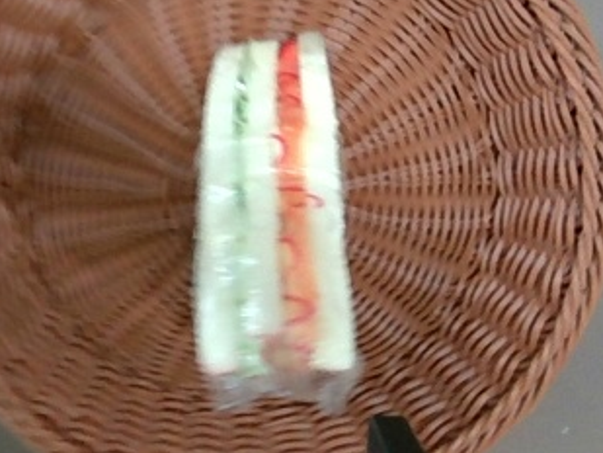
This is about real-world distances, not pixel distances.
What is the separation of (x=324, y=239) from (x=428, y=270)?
103 millimetres

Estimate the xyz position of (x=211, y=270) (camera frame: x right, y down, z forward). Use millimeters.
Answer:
(-31, 15, 261)

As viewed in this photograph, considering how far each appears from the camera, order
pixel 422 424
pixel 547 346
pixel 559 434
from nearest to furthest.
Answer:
pixel 547 346 → pixel 422 424 → pixel 559 434

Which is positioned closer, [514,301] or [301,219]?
[301,219]

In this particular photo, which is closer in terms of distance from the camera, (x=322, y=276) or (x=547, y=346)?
(x=322, y=276)

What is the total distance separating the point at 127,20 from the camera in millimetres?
331

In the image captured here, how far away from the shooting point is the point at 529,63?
0.31 meters

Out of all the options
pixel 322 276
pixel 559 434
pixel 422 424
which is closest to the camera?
pixel 322 276

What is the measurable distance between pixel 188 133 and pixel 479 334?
0.518ft

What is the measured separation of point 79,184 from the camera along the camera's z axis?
34.8 cm

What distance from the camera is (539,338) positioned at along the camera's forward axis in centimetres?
33.1

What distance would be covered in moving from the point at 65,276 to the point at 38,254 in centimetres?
1.7

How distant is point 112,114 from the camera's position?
0.34 metres

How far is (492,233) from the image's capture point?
1.157ft

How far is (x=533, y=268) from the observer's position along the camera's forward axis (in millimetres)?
334

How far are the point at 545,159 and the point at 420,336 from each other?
100mm

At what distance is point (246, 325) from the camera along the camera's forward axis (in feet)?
0.82

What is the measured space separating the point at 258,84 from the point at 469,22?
0.09 meters

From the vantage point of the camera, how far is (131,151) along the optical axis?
1.134 feet

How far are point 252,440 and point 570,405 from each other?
0.16m

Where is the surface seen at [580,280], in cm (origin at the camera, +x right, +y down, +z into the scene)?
(10.9, 2.1, 31.8)

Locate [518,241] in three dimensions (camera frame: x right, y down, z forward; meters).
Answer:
(0.092, 0.006, 0.341)

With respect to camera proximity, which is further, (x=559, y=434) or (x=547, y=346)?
(x=559, y=434)
